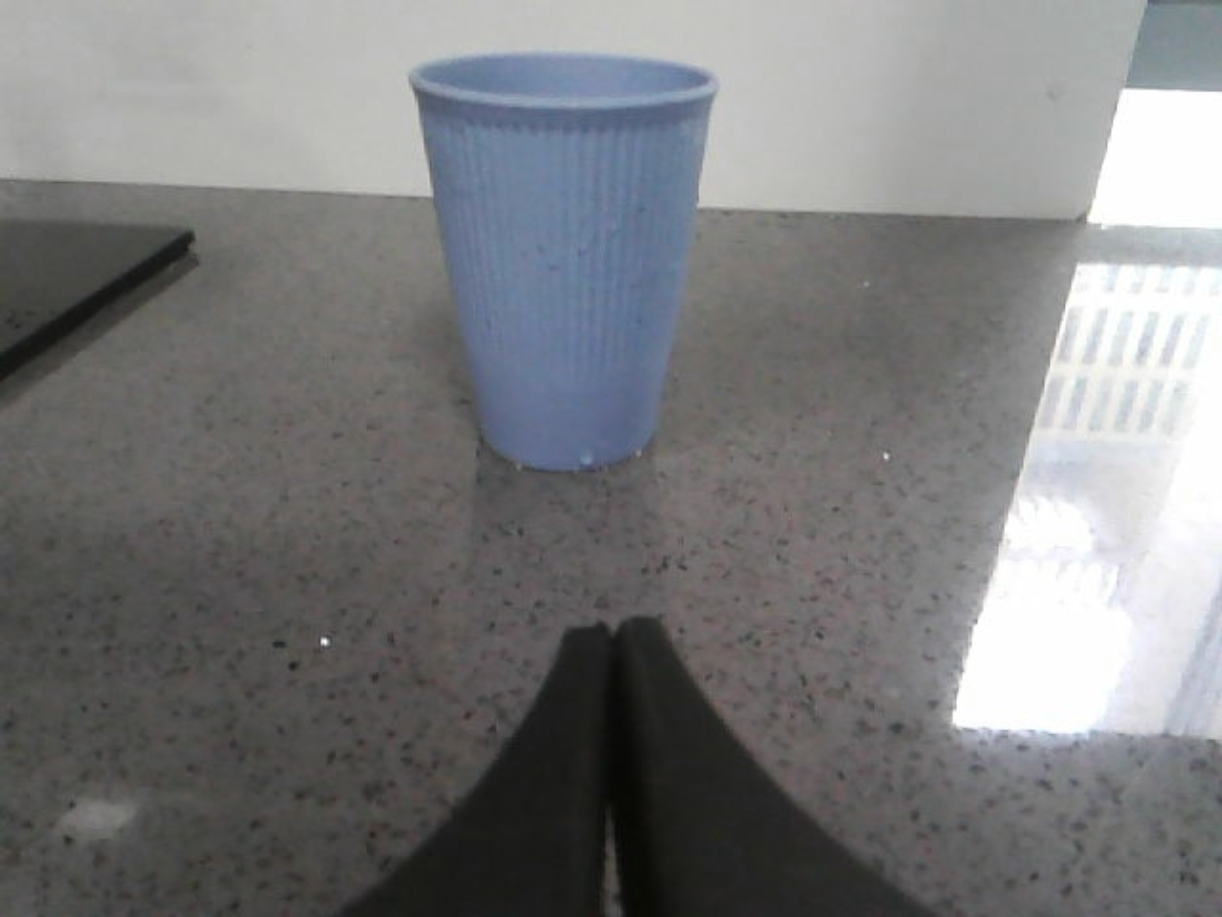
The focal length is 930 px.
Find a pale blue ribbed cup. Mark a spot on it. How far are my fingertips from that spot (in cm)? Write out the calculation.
Where the fingertips would meet: pixel (623, 692), depth ≈ 11.7 cm
Pale blue ribbed cup: pixel (568, 258), depth ≈ 23.9 cm
Forward = object depth − fingertip depth = 23.9 − 11.7 = 12.2 cm
Right of the fingertips ≈ -1.4 cm
Down from the fingertips ≈ -7.8 cm
Distance = √(forward² + right² + down²) = √(12.2² + (-1.4)² + (-7.8)²) = 14.5 cm
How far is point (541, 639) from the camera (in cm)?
21.6
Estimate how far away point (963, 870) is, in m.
0.168
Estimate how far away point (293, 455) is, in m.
0.285
